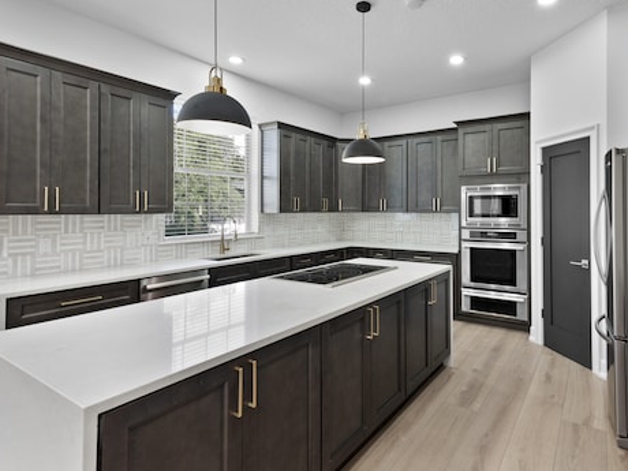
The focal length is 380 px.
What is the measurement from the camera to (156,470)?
1.25 m

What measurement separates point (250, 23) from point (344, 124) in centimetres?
337

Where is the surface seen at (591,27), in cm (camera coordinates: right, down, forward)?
(244, -183, 297)

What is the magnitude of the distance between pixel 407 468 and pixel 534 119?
351 cm

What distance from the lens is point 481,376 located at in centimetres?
319

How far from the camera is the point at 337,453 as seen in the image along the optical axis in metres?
2.02

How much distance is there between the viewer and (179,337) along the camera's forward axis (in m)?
1.58

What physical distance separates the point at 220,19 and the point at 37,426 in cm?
322

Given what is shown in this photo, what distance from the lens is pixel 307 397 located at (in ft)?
5.88

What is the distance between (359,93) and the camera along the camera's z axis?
17.5 feet

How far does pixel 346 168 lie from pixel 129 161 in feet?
10.7

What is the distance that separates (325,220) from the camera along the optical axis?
6267mm

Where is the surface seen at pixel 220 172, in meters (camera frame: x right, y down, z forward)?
(-1.09, -0.77, 4.71)

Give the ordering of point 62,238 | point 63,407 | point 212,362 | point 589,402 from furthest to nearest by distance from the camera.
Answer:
point 62,238
point 589,402
point 212,362
point 63,407

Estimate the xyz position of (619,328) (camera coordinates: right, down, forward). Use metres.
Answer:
(1.80, 0.55, 2.06)

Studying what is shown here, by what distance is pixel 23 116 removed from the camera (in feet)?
9.59

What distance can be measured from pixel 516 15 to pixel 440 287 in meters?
2.44

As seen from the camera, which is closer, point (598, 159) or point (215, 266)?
point (598, 159)

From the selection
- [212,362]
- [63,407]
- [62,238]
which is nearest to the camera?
[63,407]

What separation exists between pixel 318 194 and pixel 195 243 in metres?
1.94

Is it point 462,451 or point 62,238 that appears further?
point 62,238

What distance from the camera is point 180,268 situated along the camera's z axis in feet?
11.6
